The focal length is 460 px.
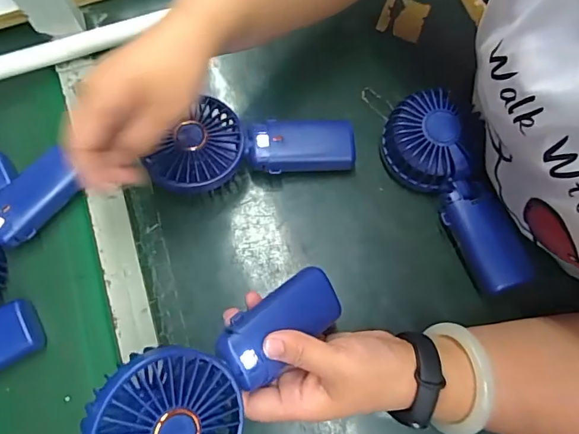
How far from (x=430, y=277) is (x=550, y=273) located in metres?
0.102

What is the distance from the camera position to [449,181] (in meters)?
0.396

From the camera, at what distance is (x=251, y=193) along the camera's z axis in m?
0.418

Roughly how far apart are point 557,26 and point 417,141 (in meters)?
0.151

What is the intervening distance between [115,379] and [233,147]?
0.685 feet

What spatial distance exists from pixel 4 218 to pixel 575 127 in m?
0.424

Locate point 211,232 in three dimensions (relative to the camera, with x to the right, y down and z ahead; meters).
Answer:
(-0.070, 0.014, 0.413)

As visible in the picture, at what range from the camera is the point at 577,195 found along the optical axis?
0.264m

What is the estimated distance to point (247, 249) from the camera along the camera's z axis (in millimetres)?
401

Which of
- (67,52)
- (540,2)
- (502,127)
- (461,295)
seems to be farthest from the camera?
(67,52)

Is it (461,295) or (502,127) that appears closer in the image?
(502,127)

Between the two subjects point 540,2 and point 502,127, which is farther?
point 502,127

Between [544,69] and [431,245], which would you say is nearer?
[544,69]

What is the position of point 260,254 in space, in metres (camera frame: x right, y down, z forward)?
(-0.025, 0.032, 0.400)

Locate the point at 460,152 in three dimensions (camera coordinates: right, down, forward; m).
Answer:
(0.143, -0.054, 0.386)

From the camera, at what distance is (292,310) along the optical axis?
0.311 metres

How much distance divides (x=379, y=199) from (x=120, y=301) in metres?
0.243

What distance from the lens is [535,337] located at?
1.091 feet

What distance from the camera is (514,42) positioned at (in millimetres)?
269

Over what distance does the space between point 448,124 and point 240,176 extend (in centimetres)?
18.7

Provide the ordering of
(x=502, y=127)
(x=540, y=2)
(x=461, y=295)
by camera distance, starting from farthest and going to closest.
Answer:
(x=461, y=295) → (x=502, y=127) → (x=540, y=2)

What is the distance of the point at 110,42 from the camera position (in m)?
0.456

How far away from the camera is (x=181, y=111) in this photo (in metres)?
0.306
